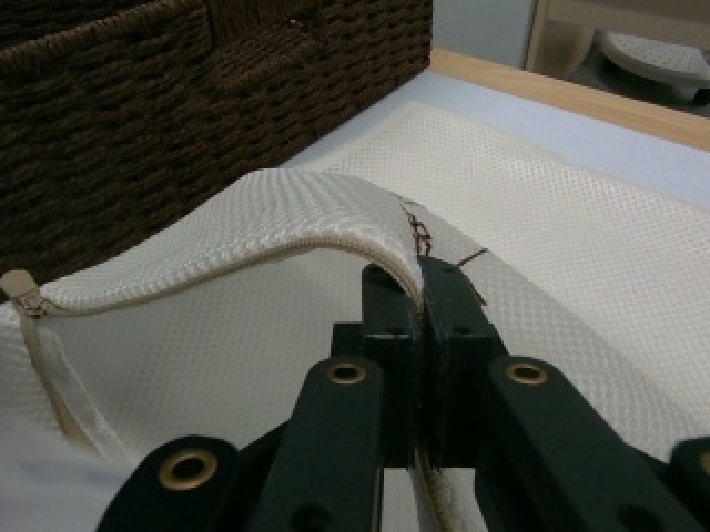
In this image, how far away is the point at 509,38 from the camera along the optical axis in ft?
4.36

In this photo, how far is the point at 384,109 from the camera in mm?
378

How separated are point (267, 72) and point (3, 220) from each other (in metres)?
0.16

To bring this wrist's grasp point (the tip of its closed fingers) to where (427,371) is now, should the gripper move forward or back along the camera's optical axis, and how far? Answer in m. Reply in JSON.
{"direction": "back", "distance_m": 0.028}

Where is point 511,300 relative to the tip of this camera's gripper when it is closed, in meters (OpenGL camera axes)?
(0.035, -0.004, -0.029)

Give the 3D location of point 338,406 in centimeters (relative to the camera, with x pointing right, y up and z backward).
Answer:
(-0.2, -1.9, -6.4)

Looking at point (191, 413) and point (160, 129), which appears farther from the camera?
point (160, 129)

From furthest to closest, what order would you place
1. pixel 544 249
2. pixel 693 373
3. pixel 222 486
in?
pixel 544 249 > pixel 693 373 > pixel 222 486

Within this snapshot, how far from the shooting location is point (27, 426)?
0.18 meters

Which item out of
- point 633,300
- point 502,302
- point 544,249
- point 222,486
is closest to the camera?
point 222,486

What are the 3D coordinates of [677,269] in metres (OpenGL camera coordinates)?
(0.166, -0.002, -0.242)

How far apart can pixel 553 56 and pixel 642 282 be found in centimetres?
146.3

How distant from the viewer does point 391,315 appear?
0.09 m

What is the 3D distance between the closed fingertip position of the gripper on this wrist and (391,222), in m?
0.03

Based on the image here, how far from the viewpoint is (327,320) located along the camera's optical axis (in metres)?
0.23

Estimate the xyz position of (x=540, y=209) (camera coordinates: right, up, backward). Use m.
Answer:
(0.110, 0.033, -0.282)

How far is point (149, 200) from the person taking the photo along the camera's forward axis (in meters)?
0.26

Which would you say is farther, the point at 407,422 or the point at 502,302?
the point at 502,302

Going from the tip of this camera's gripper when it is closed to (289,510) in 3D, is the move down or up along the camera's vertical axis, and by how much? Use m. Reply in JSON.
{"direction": "down", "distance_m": 0.018}

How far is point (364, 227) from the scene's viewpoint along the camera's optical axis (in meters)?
0.11

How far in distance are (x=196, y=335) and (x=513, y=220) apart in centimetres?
18.3

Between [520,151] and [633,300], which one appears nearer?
[633,300]

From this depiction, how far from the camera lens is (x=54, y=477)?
177 mm

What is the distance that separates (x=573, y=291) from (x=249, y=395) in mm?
163

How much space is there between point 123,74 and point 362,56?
181 mm

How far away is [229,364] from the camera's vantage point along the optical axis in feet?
0.72

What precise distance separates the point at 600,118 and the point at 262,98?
267 millimetres
